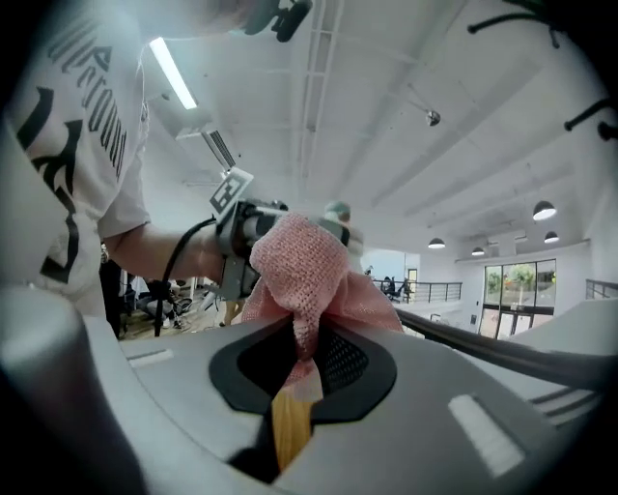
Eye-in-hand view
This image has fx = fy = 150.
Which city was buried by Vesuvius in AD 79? Pompeii
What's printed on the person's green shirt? The shirt is white, with dark lettering.
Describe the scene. A fisheye view shows a bright indoor space with a white beamed ceiling, hanging lamps and glass doors in the background. In front, a pink textured cloth is bunched up over a black, mesh-like part on a grey surface. A person in a white shirt with dark lettering stands at the left, with a hand-held device carrying a square black-and-white marker nearby.
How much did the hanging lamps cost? I can't tell their price from a photo.
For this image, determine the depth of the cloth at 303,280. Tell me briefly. I'd estimate 0.09 m.
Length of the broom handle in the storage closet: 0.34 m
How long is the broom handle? 0.34 m
